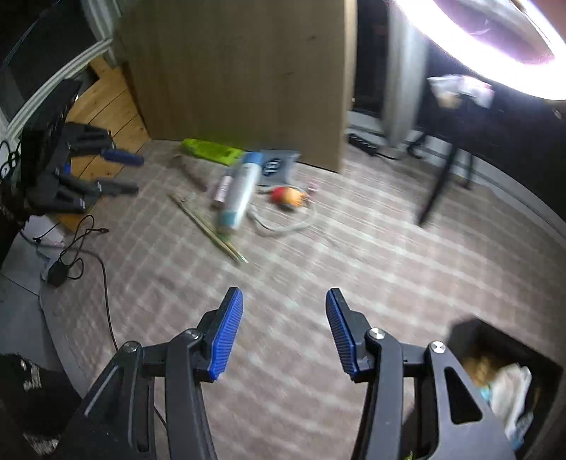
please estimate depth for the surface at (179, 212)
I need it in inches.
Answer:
About 13.6 in.
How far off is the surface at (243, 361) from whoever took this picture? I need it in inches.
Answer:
8.5 in, roughly.
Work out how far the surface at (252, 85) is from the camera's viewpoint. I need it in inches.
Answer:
The depth is 10.4 in.
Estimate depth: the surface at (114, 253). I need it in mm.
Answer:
Around 333 mm.
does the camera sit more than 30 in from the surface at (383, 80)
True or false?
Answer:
False.
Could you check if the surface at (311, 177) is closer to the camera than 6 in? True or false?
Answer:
False.
